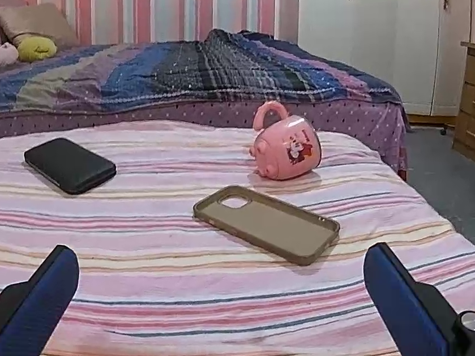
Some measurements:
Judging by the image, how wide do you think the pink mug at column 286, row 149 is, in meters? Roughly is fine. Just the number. 0.08
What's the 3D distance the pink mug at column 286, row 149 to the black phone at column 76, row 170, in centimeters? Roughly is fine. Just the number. 28
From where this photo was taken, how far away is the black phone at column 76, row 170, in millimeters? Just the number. 446
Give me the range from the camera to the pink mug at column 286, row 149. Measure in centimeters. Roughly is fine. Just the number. 43
